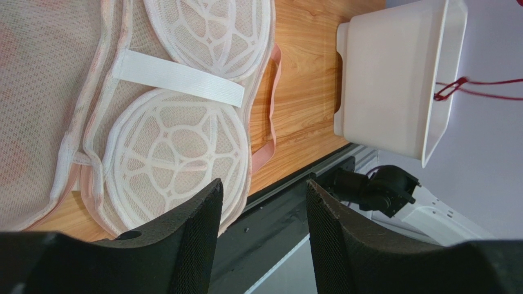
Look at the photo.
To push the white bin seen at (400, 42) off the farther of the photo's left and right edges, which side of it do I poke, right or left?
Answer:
right
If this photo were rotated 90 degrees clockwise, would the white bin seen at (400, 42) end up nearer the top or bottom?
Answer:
bottom
